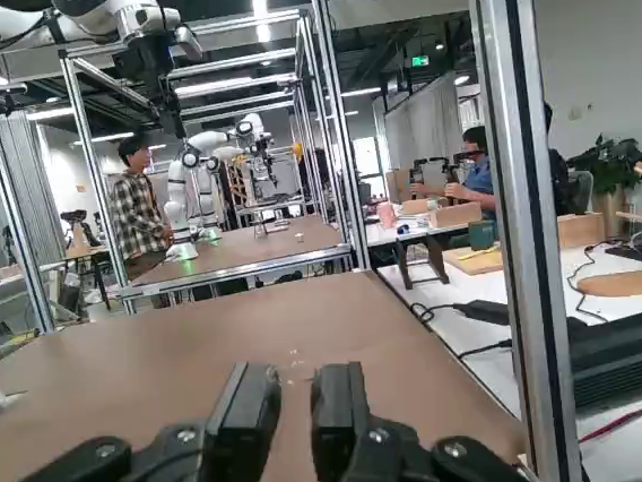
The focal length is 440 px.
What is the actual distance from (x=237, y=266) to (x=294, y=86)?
156.4cm

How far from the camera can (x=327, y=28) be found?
4.990ft

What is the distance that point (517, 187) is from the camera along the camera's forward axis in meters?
0.39

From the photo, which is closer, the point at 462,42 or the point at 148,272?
the point at 148,272

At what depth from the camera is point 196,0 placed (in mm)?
4235

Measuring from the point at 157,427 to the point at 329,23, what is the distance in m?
1.36

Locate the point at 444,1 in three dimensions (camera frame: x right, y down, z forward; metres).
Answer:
(1.481, -2.861, 5.236)

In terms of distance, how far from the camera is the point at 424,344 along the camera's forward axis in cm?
85.7

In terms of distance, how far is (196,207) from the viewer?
356.5cm

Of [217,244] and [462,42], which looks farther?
[462,42]

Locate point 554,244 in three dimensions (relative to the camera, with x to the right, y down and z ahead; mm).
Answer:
(217, 4, 402)

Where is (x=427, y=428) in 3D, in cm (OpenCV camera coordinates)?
(14.4, 25.3, 58.2)

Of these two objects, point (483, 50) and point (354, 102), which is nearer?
point (483, 50)

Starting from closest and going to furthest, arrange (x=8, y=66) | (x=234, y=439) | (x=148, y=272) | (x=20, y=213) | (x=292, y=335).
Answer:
(x=234, y=439)
(x=292, y=335)
(x=20, y=213)
(x=148, y=272)
(x=8, y=66)

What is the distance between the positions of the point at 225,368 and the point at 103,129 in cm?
680.9

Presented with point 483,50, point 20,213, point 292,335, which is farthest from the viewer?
point 20,213

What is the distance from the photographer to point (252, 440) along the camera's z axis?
10.6 centimetres

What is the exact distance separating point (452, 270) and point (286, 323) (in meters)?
0.58

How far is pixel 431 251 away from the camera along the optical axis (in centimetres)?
144.5

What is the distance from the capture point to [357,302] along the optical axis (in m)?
1.23

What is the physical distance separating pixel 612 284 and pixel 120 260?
220.6 centimetres

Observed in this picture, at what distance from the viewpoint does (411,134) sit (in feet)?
21.76

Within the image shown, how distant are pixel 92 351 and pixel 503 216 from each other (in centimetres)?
122.9
